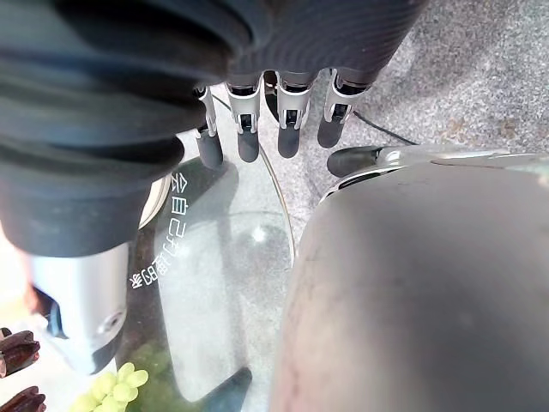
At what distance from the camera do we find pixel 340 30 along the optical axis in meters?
0.063

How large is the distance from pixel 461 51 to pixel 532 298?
66.4 cm

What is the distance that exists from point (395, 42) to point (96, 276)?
0.095 meters

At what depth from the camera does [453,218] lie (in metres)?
0.116

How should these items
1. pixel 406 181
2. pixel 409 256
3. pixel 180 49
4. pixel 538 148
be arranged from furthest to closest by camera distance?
pixel 538 148 > pixel 406 181 > pixel 409 256 > pixel 180 49

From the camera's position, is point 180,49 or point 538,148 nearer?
point 180,49

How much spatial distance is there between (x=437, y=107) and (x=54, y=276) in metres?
0.679

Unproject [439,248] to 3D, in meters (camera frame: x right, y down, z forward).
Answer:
(0.069, 0.011, 0.103)

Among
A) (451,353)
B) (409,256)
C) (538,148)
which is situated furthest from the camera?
(538,148)

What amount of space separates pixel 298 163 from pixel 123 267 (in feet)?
2.084

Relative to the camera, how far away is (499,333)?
71mm

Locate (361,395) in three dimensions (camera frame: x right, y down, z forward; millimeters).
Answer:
(28, 47, 72)

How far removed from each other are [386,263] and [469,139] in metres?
0.590

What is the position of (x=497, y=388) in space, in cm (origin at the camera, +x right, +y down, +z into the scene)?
(5.4, 3.8, 6.0)

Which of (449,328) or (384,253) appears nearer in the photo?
(449,328)

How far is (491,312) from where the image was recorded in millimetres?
77

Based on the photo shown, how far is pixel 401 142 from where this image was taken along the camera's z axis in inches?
22.95

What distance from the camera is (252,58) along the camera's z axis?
70 mm

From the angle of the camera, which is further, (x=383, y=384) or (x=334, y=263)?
(x=334, y=263)

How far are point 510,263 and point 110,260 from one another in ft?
0.398

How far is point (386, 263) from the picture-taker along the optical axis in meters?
0.105

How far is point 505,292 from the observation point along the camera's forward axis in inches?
3.17

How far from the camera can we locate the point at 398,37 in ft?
0.226
